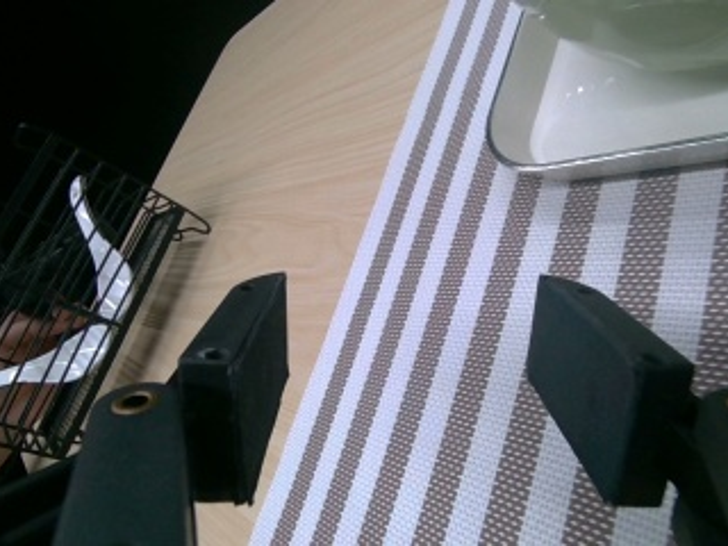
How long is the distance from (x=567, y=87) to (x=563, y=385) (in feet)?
0.47

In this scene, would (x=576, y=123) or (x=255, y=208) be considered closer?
(x=576, y=123)

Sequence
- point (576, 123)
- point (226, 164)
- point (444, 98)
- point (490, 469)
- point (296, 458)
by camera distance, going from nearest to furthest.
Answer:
point (490, 469) → point (576, 123) → point (296, 458) → point (444, 98) → point (226, 164)

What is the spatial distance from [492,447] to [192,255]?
33.7 centimetres

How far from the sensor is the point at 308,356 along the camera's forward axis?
0.24 meters

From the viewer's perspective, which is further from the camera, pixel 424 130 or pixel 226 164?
pixel 226 164

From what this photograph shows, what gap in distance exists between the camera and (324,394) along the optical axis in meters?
0.22

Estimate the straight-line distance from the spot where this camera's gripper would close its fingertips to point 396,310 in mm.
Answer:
96

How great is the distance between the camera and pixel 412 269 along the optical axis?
0.21m

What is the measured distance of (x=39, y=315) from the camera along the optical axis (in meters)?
0.45

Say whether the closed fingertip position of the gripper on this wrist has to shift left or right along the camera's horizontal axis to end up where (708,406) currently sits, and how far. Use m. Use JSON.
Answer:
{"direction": "right", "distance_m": 0.037}

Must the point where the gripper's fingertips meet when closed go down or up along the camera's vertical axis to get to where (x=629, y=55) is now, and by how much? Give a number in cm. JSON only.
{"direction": "up", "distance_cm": 6.7}

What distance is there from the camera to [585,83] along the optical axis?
183 mm

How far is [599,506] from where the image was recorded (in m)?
0.12

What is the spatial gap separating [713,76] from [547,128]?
5.3 centimetres

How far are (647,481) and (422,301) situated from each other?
13.1 centimetres

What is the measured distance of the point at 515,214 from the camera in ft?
0.60

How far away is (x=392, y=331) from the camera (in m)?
0.20

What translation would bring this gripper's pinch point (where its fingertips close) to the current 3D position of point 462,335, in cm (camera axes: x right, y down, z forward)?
(2.7, 1.6, 6.4)

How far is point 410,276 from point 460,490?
0.09 metres

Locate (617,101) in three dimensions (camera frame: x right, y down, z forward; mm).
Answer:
(87, -59, 168)

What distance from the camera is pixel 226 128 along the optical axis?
51.9cm

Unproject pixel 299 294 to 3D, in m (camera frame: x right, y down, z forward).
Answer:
(-0.035, 0.012, 0.269)

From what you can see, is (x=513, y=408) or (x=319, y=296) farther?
(x=319, y=296)

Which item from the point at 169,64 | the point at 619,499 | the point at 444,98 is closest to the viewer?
the point at 619,499

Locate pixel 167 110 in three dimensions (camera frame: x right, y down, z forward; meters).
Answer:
(-0.499, -0.413, 1.248)

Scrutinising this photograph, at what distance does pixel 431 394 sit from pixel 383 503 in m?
0.04
